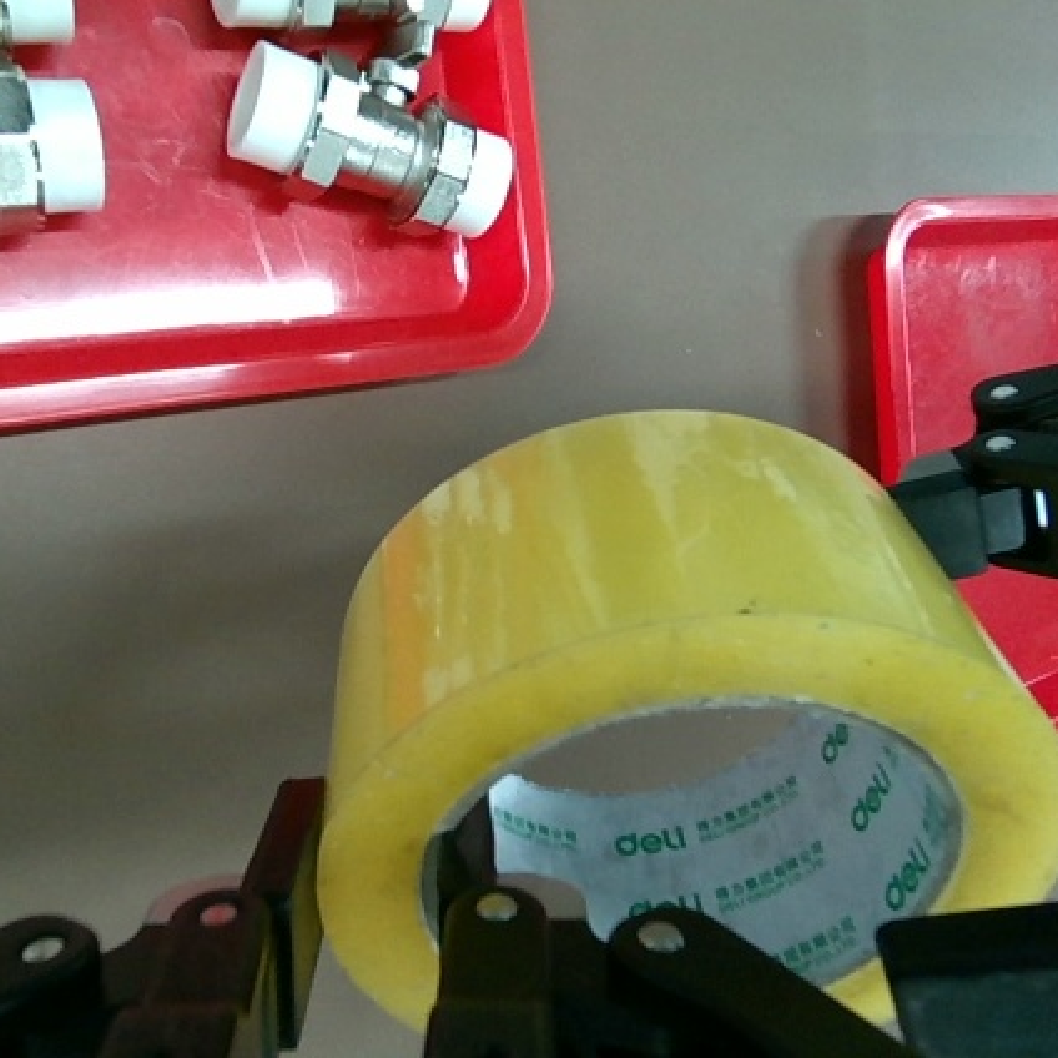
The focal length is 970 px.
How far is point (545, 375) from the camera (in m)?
0.445
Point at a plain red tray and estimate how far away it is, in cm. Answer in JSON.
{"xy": [205, 290], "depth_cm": 36.7}
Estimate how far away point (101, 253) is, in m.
0.348
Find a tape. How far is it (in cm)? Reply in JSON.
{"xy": [632, 565], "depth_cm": 12.3}
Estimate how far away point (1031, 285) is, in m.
0.622
